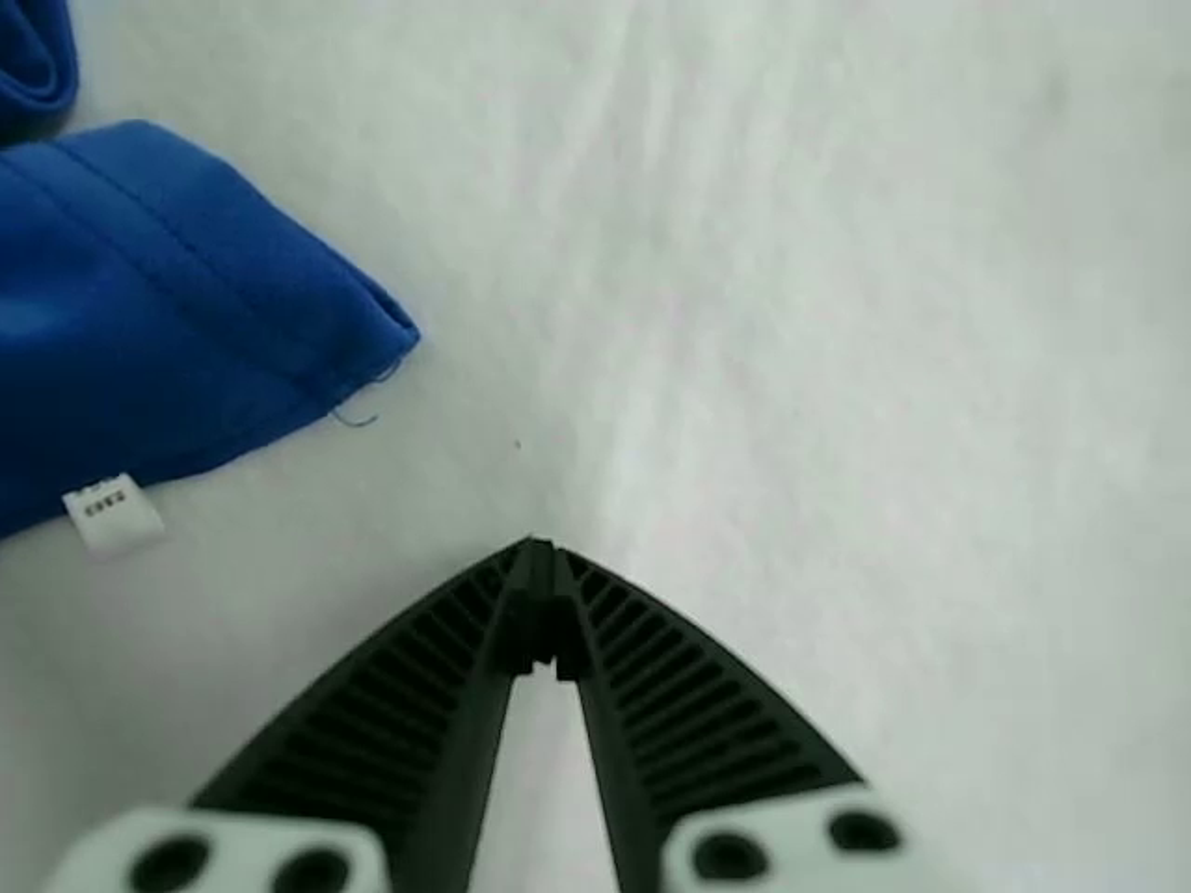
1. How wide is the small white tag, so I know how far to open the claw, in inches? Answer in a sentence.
A gripper closing on the small white tag needs an opening of about 0.5 inches.
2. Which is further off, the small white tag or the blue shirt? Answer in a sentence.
Checking the small white tag against the blue shirt, the farther from the camera turns out to be the small white tag.
